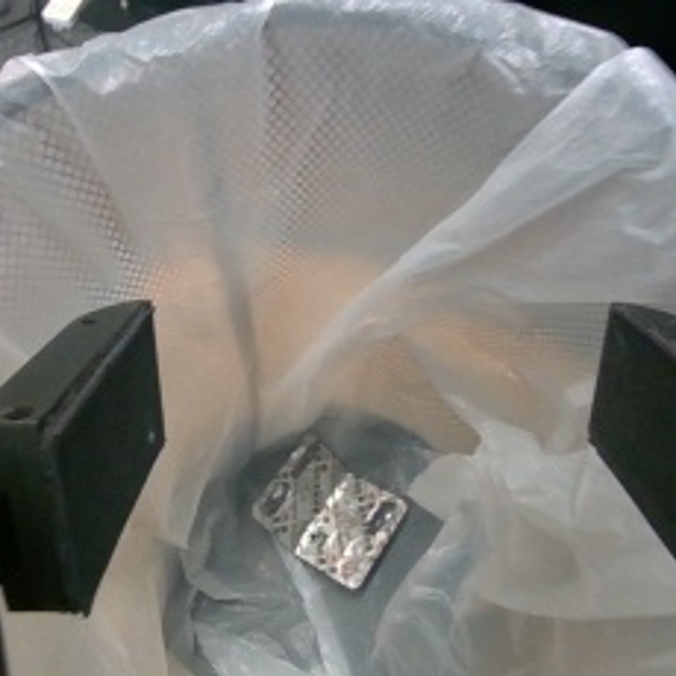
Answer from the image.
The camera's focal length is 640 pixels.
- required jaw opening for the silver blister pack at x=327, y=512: 7 centimetres
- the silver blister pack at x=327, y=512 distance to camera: 35 centimetres
